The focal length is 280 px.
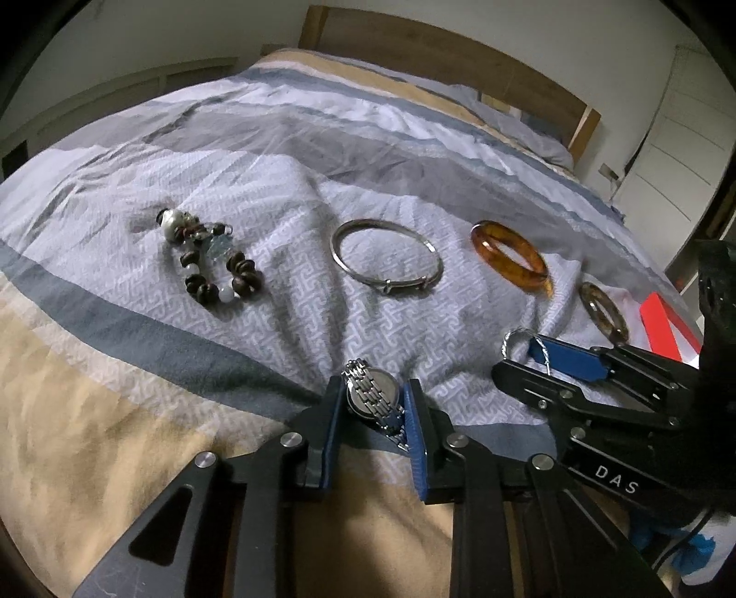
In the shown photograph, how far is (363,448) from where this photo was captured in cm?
9.5

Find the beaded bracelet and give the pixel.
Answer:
(209, 258)

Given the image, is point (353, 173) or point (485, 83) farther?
point (485, 83)

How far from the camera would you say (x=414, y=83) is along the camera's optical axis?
0.96 m

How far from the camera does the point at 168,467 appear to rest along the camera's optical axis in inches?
2.43

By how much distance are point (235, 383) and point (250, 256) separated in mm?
72

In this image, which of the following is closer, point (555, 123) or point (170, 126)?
point (170, 126)

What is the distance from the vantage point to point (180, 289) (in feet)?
0.35

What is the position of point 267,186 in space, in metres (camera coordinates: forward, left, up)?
(0.176, 0.075, 0.089)

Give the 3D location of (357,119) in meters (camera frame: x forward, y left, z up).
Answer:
(0.394, 0.027, 0.323)

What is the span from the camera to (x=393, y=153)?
0.984 ft

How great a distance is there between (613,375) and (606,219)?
0.85 metres

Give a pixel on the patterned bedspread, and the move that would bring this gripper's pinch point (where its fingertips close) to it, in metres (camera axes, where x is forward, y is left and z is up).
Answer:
[295, 258], offset (0.010, 0.040, 0.063)

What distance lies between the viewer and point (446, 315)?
148 mm

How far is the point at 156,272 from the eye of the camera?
106mm

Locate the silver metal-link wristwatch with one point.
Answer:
(371, 399)

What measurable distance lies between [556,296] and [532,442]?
128 millimetres

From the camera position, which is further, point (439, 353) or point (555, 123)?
point (555, 123)

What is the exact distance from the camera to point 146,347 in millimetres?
84

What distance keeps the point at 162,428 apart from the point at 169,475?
0.02m
